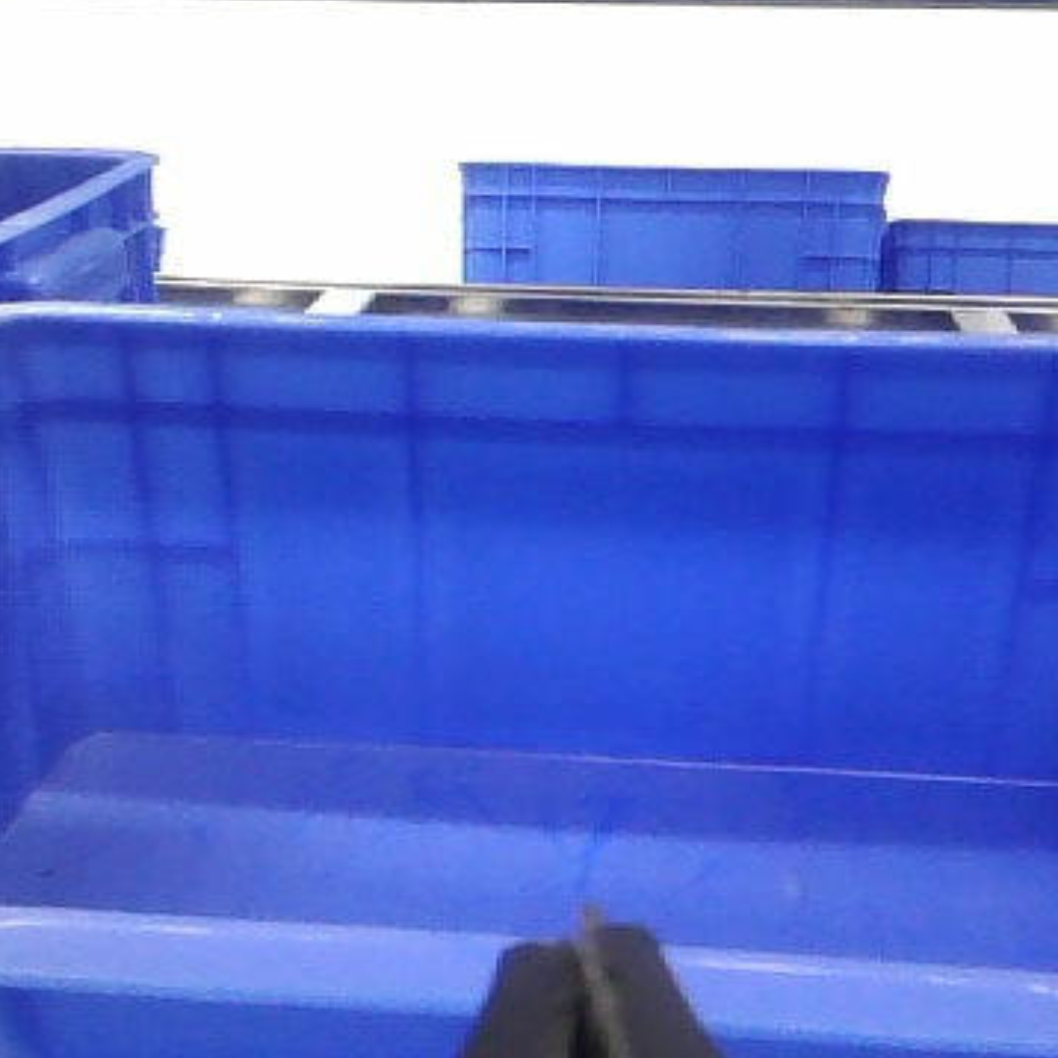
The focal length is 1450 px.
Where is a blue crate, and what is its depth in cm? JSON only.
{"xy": [728, 229], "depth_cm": 147.4}
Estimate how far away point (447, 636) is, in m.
0.512
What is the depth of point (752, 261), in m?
1.480
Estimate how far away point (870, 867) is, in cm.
47.6
